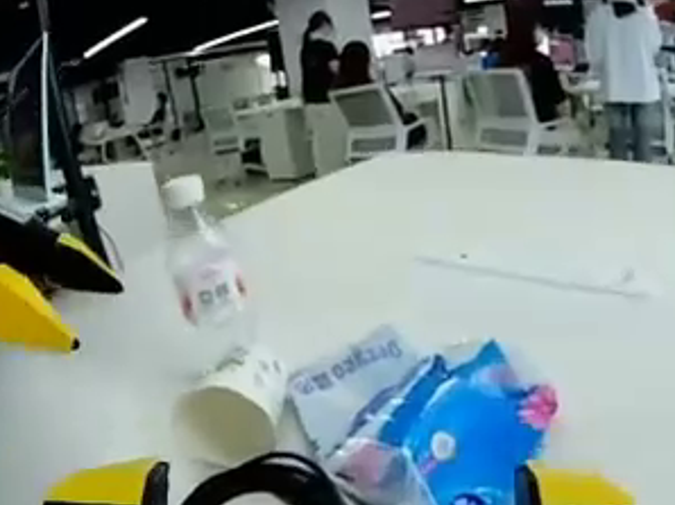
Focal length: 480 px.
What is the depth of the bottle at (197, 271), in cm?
39.0
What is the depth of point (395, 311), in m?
0.474
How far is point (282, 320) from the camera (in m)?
0.495
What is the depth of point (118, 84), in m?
4.829
